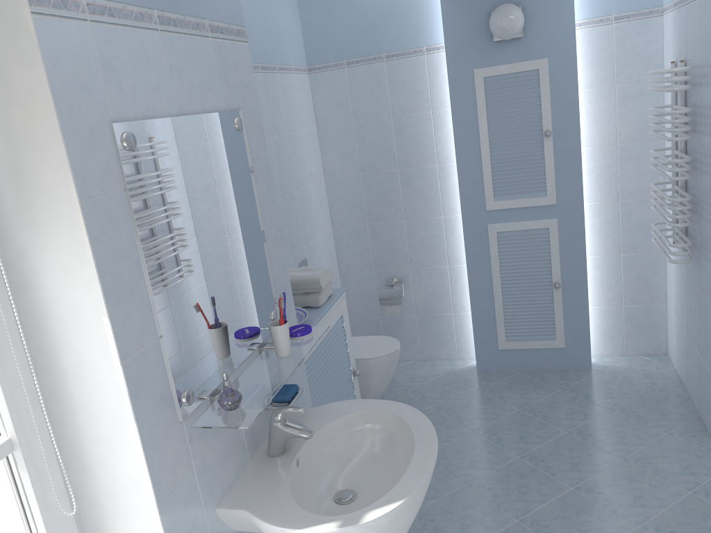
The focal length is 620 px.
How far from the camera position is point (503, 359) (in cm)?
393

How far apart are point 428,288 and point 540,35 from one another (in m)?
1.69

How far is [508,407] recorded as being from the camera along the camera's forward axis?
3505 mm

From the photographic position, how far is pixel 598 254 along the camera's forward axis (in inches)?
149

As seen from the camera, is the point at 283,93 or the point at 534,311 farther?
the point at 534,311

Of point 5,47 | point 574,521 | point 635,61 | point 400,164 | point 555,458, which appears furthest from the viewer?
point 400,164

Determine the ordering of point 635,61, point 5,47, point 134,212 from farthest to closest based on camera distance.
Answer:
1. point 635,61
2. point 134,212
3. point 5,47

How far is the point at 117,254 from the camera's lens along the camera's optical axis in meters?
1.25

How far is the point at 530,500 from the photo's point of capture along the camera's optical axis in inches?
106

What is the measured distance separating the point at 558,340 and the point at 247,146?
8.63 ft

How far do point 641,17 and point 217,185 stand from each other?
283cm

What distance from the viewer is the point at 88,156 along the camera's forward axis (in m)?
1.19

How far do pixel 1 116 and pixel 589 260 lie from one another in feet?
11.2

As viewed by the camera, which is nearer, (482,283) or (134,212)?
(134,212)

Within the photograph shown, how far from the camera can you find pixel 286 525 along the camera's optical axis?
1.45 meters

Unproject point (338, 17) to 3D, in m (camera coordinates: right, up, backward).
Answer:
(-0.10, 1.54, -3.79)

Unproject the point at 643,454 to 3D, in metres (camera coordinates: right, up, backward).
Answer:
(1.36, -0.89, -2.90)

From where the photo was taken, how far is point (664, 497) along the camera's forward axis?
102 inches

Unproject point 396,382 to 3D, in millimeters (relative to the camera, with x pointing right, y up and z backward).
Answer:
(270, -755, -4019)

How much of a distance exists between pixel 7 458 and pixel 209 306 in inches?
21.7

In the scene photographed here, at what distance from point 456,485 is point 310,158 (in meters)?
2.10

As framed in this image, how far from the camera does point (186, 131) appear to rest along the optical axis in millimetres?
1526

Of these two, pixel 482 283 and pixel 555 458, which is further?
pixel 482 283
